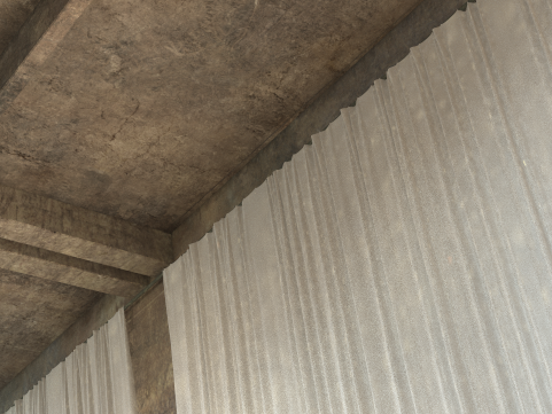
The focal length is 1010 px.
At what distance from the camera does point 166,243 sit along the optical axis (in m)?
15.0

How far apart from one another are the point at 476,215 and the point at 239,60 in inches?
151

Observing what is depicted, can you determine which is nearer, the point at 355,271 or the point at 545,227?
the point at 545,227

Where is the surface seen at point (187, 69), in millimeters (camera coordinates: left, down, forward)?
(1038, -1629, 12342)

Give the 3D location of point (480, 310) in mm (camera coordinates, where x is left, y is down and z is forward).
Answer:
(-1974, 996, 9592)

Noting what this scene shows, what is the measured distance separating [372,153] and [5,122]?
4.52m

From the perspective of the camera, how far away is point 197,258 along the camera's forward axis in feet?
45.9

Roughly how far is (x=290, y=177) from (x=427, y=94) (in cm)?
237

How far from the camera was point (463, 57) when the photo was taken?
35.5 feet

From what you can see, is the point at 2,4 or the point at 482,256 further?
the point at 2,4

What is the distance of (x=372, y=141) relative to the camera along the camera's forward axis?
38.3 ft

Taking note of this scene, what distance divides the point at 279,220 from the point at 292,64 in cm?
191

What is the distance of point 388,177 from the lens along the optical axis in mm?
11269

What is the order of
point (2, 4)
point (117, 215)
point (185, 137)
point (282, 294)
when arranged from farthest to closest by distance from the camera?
1. point (117, 215)
2. point (185, 137)
3. point (282, 294)
4. point (2, 4)

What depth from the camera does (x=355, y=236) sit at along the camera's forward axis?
11451 mm

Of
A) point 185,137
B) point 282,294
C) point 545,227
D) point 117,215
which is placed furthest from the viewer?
point 117,215

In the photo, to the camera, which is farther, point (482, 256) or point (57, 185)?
point (57, 185)

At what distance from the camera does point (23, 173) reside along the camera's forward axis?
13.6 m

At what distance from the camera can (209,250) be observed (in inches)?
544

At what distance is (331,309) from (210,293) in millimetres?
2601

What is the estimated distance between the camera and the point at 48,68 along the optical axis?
12.1 meters

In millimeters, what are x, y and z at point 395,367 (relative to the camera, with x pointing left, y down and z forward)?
(-1234, 1664, 10310)

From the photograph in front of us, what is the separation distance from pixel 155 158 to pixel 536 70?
563cm
